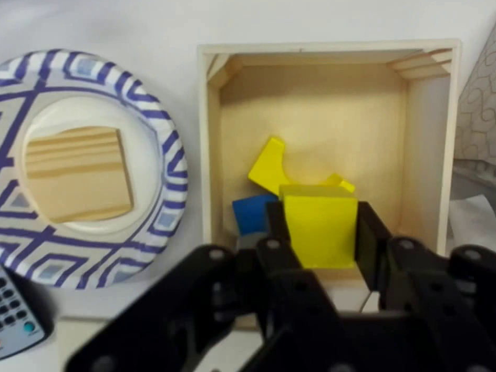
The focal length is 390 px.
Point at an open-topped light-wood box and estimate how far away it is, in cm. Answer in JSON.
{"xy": [353, 99], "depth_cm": 25.1}
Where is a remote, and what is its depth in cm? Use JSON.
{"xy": [8, 328], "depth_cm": 27.2}
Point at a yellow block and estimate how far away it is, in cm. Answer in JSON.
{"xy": [320, 205], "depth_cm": 14.9}
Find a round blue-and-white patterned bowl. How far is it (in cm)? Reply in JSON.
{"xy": [68, 258], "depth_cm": 25.9}
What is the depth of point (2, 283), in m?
0.266
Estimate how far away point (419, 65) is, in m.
0.213
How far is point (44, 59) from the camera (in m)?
0.220
